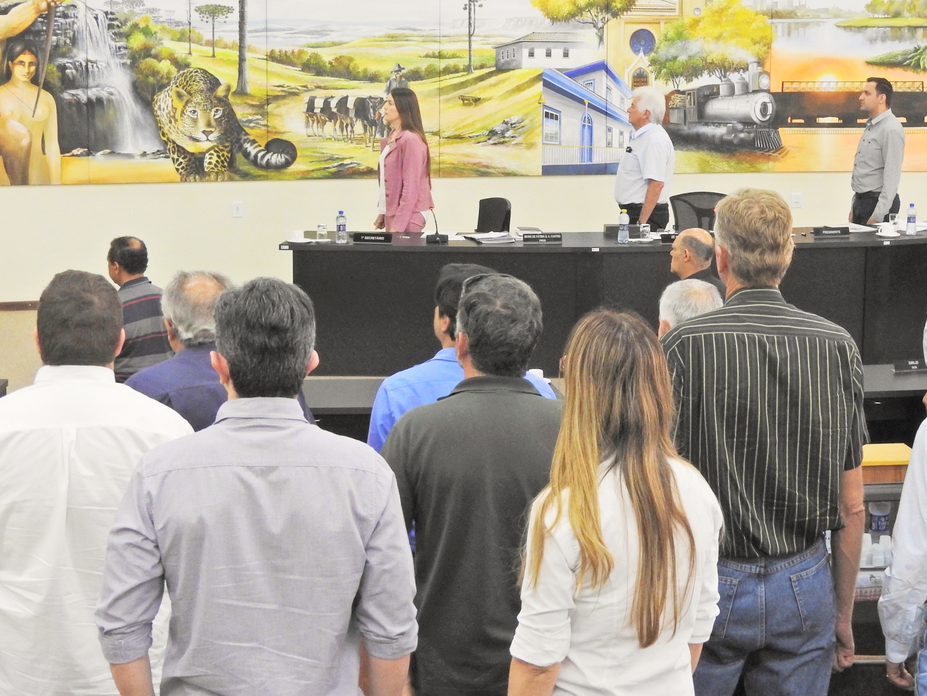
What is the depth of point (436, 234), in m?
14.689
